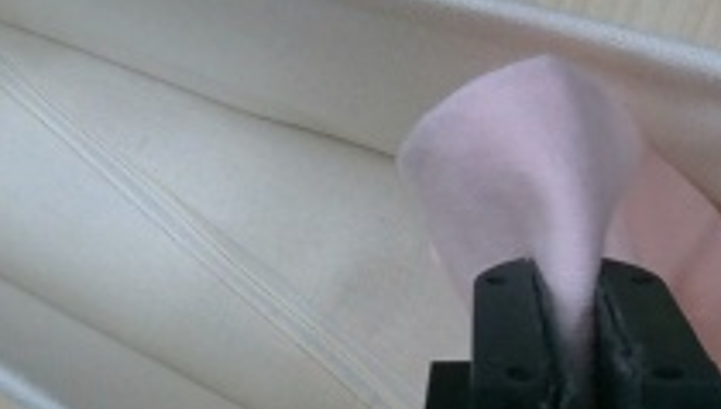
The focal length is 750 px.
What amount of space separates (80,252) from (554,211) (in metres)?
0.211

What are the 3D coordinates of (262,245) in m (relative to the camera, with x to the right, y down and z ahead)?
(-0.030, 0.013, 0.247)

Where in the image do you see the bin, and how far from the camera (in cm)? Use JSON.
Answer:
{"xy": [121, 201], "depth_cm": 27.8}

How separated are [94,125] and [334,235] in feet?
0.369

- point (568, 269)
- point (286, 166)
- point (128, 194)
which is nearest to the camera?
point (568, 269)

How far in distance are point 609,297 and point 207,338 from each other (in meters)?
0.171

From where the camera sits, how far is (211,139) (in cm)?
27.3

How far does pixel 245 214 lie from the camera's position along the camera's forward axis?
0.834 ft

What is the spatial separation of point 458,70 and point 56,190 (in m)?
0.182

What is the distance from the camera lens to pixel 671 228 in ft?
0.461

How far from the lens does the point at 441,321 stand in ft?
0.697

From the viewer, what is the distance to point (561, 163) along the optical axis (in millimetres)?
104

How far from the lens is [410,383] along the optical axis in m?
0.209

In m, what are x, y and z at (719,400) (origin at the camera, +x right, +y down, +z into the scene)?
(0.036, 0.020, 0.069)

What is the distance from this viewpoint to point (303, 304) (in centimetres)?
23.2

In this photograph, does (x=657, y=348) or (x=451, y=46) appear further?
(x=451, y=46)

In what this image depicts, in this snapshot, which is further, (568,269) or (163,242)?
(163,242)

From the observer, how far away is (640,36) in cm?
12.2
